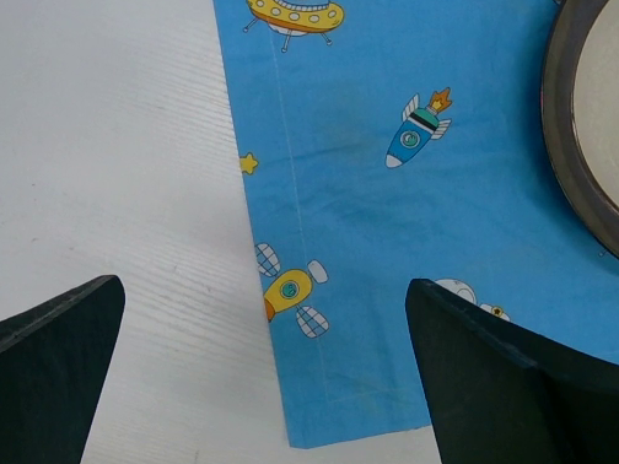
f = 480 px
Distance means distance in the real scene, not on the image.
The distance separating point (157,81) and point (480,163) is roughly 19.8 centimeters.
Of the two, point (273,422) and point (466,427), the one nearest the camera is point (466,427).
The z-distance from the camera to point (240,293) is 29.2 centimeters.
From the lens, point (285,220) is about 28.9 centimeters away.
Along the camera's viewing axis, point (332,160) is 28.7 centimeters out.
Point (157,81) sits 27.9 centimeters from the camera.
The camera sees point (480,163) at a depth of 29.1 centimeters.
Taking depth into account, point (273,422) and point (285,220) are 12.8 centimeters apart.
